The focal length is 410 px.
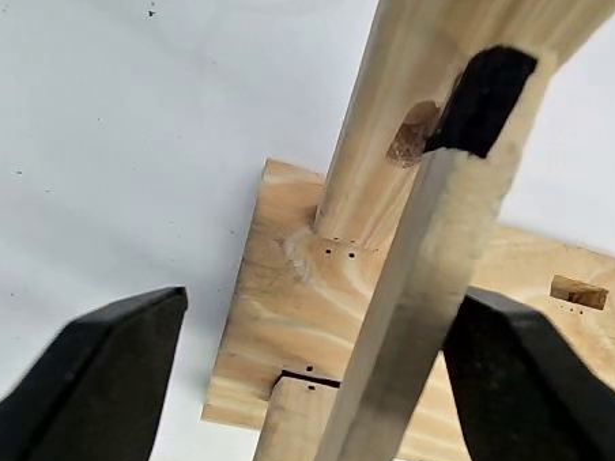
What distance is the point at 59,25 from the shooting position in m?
0.214

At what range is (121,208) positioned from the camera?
8.23 inches

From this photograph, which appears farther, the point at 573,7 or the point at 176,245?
the point at 176,245

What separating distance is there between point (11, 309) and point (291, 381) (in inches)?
5.54

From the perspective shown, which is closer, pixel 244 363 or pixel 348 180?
pixel 348 180

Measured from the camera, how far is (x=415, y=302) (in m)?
0.069

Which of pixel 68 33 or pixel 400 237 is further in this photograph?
pixel 68 33

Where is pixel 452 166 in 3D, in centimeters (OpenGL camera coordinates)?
(2.3, 1.0, -6.5)

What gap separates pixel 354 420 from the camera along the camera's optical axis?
7.4 cm

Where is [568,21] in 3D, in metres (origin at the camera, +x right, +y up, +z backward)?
(0.040, 0.032, -0.064)

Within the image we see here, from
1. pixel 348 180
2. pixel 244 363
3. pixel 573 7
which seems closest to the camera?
pixel 573 7

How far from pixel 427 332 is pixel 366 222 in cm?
7.6

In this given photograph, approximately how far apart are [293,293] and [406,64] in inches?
4.43

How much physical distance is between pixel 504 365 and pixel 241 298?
12.7cm

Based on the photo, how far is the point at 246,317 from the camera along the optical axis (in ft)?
0.580

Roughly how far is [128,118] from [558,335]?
0.690 ft

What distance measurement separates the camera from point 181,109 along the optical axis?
0.713 feet

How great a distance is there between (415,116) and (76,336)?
0.257 ft

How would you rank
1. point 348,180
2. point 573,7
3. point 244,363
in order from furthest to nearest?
1. point 244,363
2. point 348,180
3. point 573,7

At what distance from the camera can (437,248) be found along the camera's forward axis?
0.067 m

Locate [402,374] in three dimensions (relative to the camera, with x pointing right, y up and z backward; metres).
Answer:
(0.017, -0.026, -0.071)

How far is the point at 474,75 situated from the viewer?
0.067 meters

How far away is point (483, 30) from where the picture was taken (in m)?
0.066
